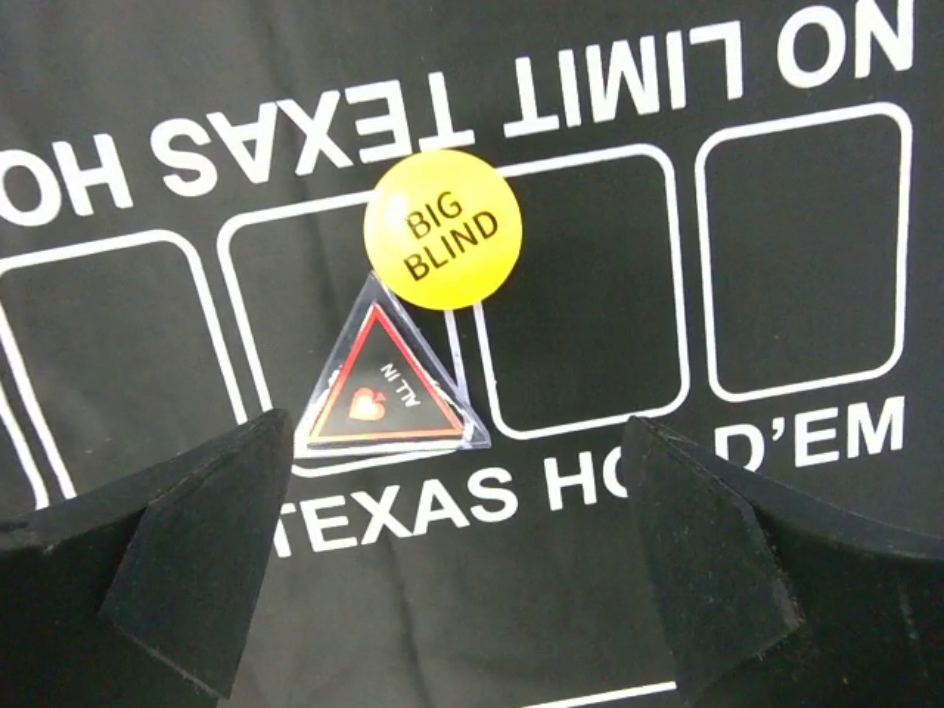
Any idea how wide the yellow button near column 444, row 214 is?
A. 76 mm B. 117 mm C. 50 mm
C
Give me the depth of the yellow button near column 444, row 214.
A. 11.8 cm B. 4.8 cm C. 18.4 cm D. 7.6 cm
C
